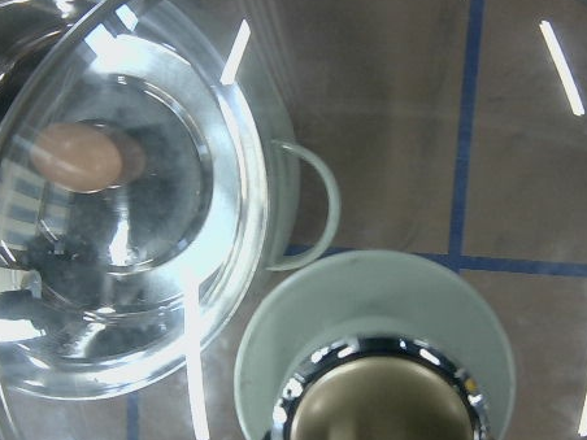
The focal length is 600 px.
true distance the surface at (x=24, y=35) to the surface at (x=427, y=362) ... 13.5 inches.
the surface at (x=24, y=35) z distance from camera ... 14.7 inches.
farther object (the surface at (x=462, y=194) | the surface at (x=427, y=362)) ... The surface at (x=462, y=194).
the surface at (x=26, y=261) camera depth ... 8.3 inches.
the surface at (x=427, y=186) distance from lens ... 17.0 inches.
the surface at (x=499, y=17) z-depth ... 16.1 inches.
